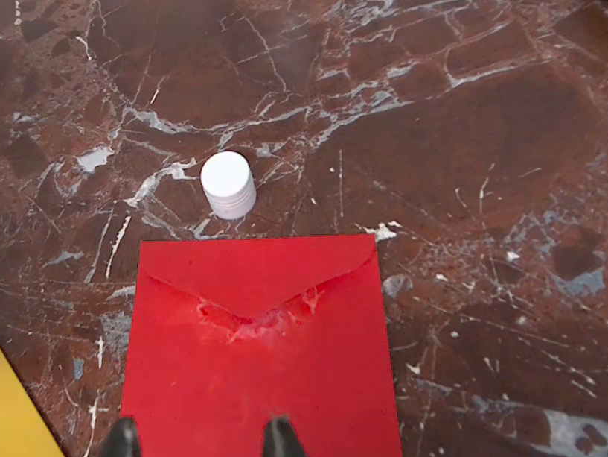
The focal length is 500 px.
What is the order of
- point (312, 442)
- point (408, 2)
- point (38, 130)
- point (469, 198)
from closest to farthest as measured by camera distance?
point (312, 442) → point (469, 198) → point (38, 130) → point (408, 2)

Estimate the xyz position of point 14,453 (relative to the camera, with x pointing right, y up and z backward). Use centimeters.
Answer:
(-12.2, -8.8, -20.4)

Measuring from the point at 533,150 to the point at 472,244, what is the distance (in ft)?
0.182

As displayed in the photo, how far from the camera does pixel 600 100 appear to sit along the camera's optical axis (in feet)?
0.875

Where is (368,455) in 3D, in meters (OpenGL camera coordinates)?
(0.020, -0.075, -0.204)

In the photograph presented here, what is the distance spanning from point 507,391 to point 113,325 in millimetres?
161

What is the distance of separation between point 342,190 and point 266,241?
0.045 metres

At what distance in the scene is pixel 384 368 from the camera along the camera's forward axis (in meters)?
0.216

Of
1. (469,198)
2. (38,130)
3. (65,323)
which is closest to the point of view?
(65,323)

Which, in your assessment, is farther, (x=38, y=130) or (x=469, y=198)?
(x=38, y=130)

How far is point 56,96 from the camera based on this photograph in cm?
28.8

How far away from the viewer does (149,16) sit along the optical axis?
314mm

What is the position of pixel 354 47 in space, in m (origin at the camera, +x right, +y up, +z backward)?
(0.027, 0.098, -0.290)

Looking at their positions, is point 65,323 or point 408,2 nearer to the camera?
point 65,323

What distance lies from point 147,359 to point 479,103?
0.647 feet

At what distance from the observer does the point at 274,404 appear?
210 mm

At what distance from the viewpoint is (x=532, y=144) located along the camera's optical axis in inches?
10.19

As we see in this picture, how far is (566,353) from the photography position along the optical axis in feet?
0.723

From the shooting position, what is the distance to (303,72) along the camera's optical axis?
285 mm

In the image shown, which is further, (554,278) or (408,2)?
(408,2)

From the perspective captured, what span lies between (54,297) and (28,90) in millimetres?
141

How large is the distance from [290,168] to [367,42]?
0.294ft

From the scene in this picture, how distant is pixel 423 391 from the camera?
21.5 cm
